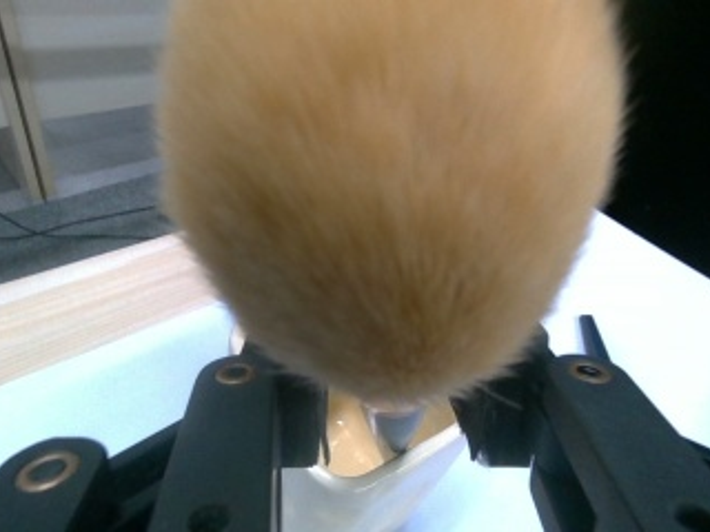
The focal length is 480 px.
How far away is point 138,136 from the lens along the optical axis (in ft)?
5.471

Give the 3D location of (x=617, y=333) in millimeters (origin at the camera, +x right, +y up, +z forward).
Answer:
(213, -55, 395)

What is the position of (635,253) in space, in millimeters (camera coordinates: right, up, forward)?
(285, 12, 495)

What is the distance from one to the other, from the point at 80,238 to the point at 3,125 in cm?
32.0

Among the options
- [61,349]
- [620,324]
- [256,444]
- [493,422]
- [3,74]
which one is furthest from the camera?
[3,74]

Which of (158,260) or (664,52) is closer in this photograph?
(158,260)

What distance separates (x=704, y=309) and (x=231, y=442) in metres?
0.514

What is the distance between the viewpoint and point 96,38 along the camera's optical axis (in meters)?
1.163

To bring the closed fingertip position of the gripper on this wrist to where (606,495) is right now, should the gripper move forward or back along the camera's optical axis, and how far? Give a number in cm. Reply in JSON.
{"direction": "back", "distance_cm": 5.8}

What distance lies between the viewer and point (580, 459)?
0.063 m

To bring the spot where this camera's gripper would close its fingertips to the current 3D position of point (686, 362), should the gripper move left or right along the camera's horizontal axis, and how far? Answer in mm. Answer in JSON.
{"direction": "right", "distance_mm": 258}

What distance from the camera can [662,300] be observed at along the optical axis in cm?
44.4

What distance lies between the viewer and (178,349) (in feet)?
0.954

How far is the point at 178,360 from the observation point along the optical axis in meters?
0.285

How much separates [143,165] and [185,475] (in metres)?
1.690

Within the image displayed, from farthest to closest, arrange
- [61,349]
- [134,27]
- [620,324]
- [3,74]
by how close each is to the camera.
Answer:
[134,27], [3,74], [620,324], [61,349]

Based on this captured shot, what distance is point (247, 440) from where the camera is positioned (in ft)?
0.198

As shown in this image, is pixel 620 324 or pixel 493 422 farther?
pixel 620 324

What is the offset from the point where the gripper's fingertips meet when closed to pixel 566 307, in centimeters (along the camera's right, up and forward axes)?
(17.1, -2.7, 29.3)

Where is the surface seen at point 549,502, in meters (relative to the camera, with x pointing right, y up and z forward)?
(0.029, -0.035, 0.073)

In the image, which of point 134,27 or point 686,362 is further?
point 134,27

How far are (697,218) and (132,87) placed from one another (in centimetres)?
136.7

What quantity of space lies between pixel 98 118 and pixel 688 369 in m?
1.854

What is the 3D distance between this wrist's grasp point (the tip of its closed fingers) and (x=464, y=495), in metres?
0.199

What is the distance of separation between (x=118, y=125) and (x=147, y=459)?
74.30 inches

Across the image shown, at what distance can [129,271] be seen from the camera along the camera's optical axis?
13.95 inches

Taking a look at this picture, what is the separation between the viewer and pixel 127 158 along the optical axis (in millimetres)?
1565
